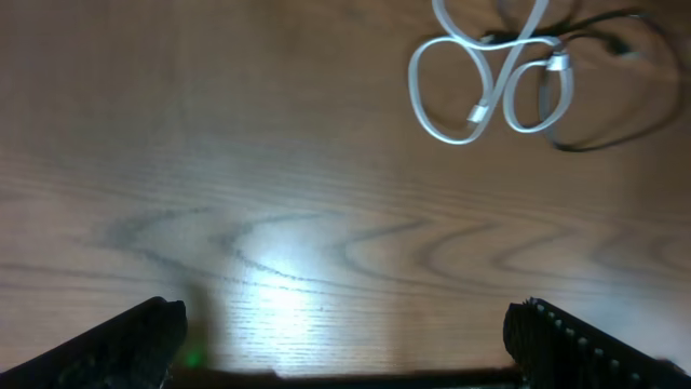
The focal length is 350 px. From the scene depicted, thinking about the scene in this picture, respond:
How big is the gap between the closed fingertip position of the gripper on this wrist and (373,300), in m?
0.310

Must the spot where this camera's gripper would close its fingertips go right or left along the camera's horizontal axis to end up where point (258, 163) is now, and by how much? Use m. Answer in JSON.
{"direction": "left", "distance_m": 0.081}

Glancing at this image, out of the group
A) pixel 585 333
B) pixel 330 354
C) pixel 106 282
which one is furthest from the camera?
pixel 330 354

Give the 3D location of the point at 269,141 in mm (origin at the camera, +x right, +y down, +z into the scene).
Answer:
(-72, -49, 320)

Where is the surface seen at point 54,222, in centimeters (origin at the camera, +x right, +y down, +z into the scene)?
(-25.4, 2.3, 30.0)

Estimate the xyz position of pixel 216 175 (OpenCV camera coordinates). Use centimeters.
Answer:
(-11.9, -1.8, 31.8)

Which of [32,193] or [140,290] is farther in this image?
[140,290]

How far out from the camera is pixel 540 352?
0.284 feet

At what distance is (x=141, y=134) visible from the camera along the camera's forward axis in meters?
0.296

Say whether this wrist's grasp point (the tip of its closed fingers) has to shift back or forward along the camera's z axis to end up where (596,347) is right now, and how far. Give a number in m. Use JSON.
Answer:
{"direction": "back", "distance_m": 0.027}

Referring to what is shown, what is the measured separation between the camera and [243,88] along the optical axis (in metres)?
0.302

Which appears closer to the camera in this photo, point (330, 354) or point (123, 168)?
point (123, 168)

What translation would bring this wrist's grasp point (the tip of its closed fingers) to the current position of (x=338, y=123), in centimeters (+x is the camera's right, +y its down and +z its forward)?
(-0.8, -10.0, 23.3)

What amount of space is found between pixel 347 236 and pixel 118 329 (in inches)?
11.54

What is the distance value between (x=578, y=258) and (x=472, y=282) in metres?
0.147

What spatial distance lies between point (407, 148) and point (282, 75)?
0.138 meters

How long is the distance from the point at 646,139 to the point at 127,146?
551 mm

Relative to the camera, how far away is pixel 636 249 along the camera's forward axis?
0.455m

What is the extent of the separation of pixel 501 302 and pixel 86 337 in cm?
44.8

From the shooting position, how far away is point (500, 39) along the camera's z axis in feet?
1.109

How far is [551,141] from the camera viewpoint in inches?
15.05

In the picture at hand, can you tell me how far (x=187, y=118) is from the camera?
30.0cm

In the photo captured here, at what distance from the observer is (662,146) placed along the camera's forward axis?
0.417m

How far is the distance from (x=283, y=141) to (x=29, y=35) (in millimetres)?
202

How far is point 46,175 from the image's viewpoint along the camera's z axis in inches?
11.39

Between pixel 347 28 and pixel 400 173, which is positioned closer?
pixel 347 28

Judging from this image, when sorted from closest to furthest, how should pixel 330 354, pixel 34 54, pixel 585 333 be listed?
1. pixel 585 333
2. pixel 34 54
3. pixel 330 354
